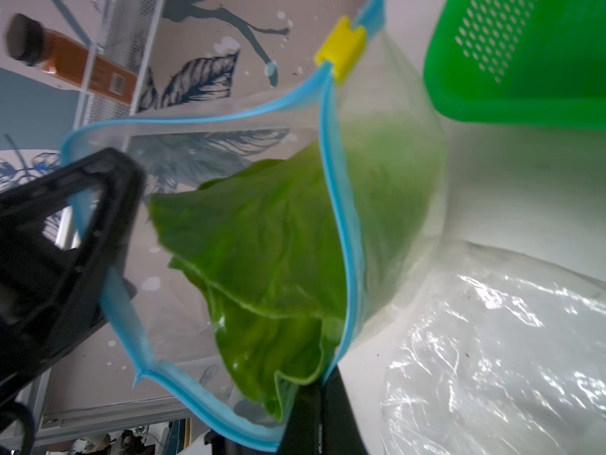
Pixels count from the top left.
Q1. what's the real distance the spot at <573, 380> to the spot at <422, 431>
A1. 6 inches

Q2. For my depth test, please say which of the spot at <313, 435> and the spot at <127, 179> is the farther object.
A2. The spot at <127, 179>

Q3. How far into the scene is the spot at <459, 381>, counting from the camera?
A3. 10 inches

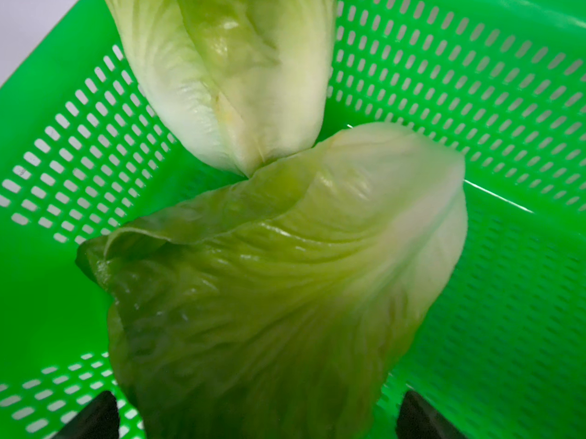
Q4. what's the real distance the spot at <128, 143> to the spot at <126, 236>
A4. 4 inches

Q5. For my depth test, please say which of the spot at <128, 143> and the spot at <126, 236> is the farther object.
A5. The spot at <128, 143>

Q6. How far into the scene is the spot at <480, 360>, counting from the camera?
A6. 8 inches

